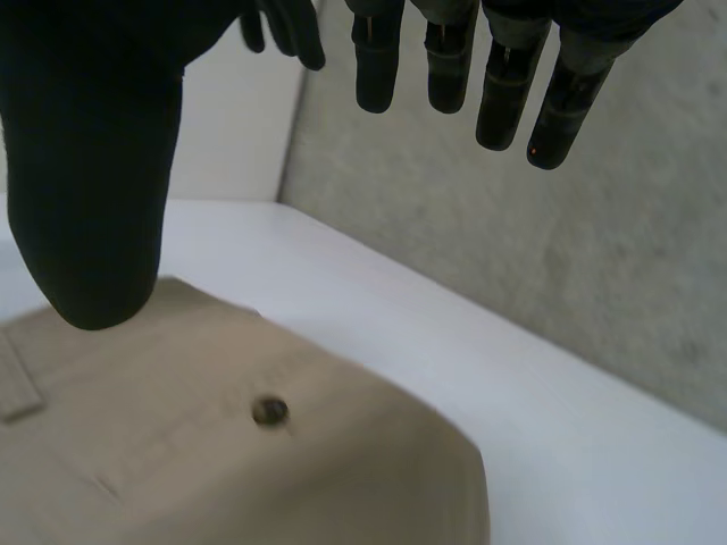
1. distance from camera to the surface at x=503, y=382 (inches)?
19.5 inches.
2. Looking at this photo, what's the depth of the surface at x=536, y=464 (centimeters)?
37.9 centimeters.
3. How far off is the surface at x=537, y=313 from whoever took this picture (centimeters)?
64.2 centimeters.
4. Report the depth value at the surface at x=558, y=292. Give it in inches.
24.4 inches.
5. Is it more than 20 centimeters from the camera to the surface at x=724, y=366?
Yes.
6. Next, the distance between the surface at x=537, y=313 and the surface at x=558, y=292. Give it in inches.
1.7 inches.
